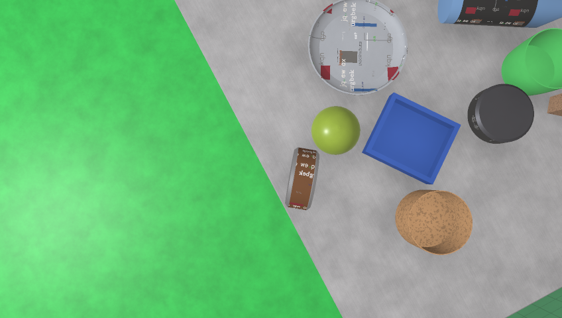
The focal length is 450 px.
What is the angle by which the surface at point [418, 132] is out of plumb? 90 degrees
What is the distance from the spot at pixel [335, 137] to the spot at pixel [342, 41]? 17 centimeters
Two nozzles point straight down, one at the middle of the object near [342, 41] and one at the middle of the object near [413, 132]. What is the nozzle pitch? 16 centimeters
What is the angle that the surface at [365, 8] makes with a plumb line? 63 degrees
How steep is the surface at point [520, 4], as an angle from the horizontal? 23 degrees
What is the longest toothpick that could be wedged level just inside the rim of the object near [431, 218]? 8 centimeters
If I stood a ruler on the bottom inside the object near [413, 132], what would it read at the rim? 2 centimeters
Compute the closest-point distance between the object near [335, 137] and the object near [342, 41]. 3 centimeters
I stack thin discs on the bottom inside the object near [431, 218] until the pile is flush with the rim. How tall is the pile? 6 centimeters
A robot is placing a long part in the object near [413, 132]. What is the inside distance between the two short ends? 9 centimeters
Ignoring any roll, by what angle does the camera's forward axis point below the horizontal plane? 87 degrees
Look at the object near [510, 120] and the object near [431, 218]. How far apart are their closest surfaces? 10 centimeters
